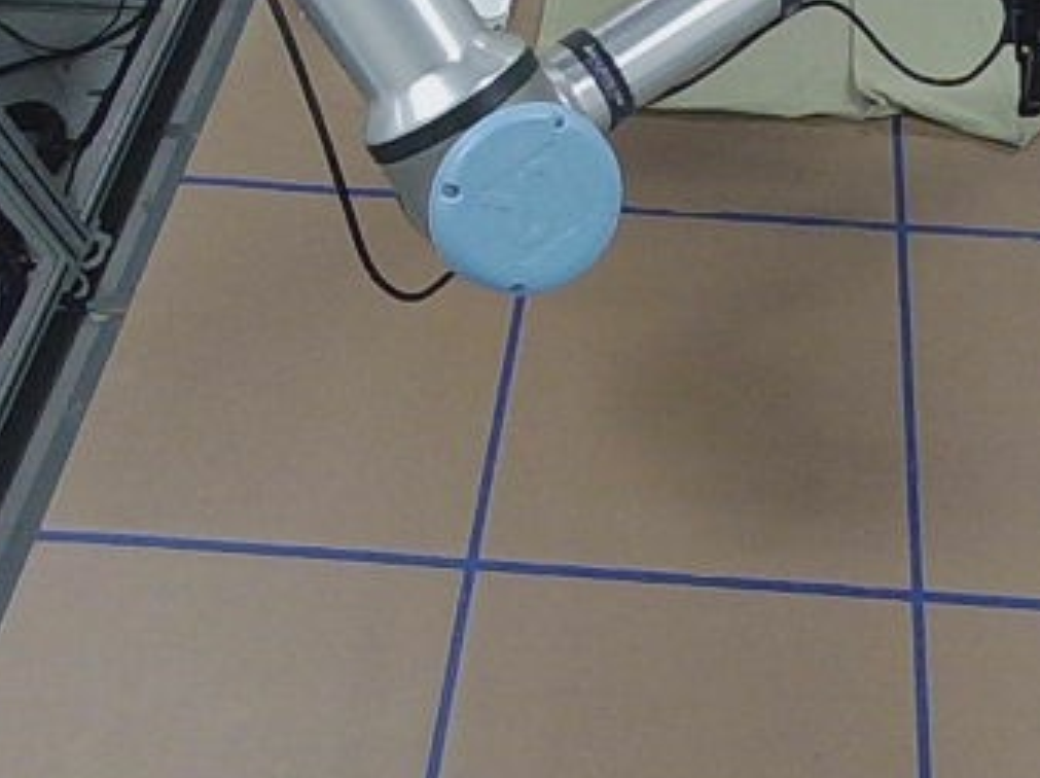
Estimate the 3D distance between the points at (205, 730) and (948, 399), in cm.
72.2
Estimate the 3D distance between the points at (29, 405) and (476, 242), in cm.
177.6
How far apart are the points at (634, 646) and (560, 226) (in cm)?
46.9
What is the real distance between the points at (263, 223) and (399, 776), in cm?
59.7
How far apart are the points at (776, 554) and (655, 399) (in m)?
0.19
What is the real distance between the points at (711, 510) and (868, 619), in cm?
16.9
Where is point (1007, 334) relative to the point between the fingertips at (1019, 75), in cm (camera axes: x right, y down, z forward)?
1.5, 24.9, 9.4
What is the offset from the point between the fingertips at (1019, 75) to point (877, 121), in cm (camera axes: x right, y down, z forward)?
-9.0, 1.6, 25.4
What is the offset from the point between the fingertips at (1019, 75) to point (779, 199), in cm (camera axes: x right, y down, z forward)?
-20.9, 10.7, 19.6
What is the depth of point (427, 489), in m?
1.06
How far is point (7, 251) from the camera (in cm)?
204.8
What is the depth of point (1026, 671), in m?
0.97
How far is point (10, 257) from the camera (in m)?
2.05
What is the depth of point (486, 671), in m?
0.97
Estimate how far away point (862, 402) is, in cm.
111.7
